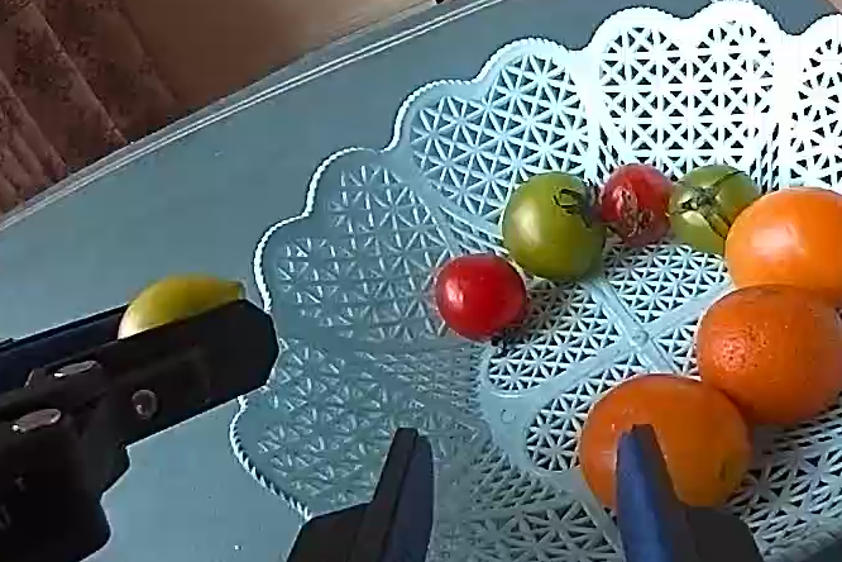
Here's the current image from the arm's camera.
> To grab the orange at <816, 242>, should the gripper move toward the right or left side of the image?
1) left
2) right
2
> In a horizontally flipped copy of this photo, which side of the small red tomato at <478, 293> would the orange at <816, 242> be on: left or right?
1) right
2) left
2
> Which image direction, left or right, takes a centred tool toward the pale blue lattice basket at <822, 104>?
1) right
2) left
1
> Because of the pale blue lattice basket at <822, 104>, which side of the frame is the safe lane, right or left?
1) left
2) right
1
